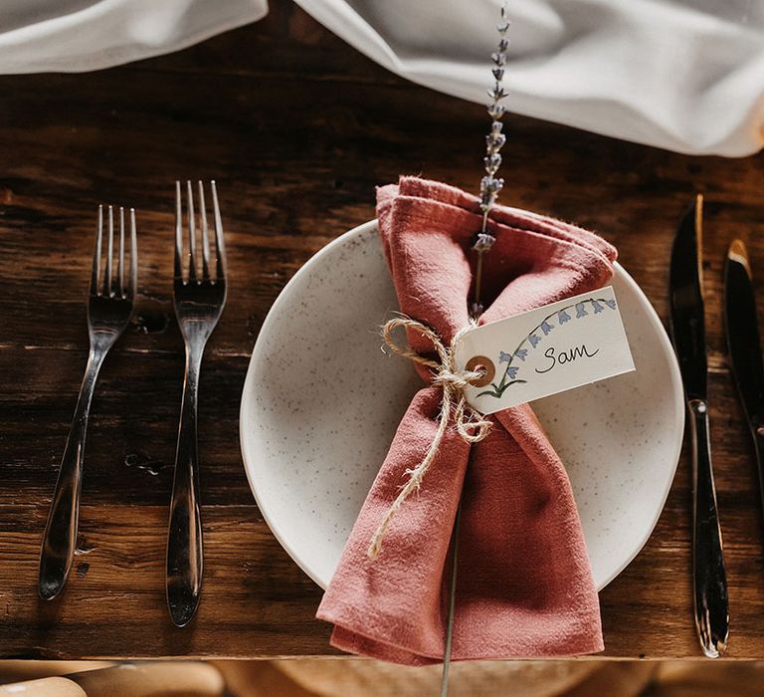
Q1. To pick up the twine bow seen at (449, 401), how wide is it across?
A1. About 0.057 m

Q2. Decide: the twine bow seen at (449, 401) or the second knife seen at (700, 434), larger in actual size.
A2. The second knife

Q3. how wide the white speckled plate seen at (368, 394) is?
A3. About 0.209 m

